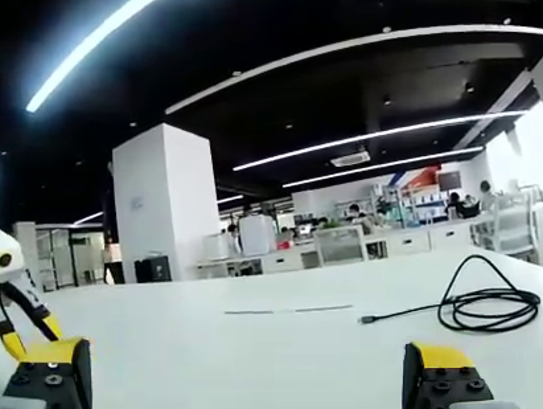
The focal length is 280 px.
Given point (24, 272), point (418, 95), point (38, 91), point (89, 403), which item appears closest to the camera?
point (89, 403)

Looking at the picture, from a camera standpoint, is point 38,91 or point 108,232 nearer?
point 38,91

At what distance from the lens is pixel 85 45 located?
1.662 metres

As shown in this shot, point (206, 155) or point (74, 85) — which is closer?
point (74, 85)

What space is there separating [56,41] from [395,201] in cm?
623.6

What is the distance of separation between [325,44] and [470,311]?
3.058 metres

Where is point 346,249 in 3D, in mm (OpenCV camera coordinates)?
(667, 386, 2371)

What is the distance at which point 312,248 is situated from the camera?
8.884ft

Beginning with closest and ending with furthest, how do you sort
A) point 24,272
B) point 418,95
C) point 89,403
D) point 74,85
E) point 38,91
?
point 89,403 < point 24,272 < point 38,91 < point 74,85 < point 418,95

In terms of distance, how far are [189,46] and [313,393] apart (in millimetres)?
3026

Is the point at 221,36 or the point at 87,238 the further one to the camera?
the point at 87,238

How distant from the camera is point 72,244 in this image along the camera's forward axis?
5.275m

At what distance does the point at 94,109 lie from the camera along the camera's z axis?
2892 millimetres

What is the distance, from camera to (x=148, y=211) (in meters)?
3.363

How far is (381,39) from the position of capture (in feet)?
8.070

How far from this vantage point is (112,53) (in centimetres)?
218.2

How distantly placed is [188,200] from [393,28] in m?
3.239

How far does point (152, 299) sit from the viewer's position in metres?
0.928

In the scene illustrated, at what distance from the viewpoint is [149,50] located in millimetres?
2350

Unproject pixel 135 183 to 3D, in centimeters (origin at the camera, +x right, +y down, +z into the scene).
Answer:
(-186.3, -31.8, 351.3)

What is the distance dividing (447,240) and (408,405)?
2547 millimetres

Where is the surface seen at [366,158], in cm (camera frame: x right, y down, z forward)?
(201.4, -99.2, 560.8)

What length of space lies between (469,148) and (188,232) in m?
6.425
